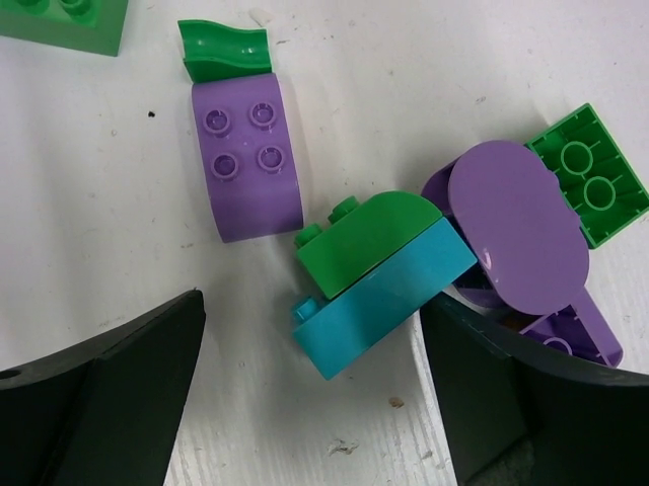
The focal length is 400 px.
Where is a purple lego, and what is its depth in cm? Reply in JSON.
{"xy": [248, 166], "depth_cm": 13.9}
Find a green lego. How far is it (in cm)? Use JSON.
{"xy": [602, 189], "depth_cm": 15.3}
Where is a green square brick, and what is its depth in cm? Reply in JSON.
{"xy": [88, 25], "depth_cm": 13.8}
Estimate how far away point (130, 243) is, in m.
0.152
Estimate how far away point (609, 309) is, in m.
0.170
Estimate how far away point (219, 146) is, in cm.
13.9
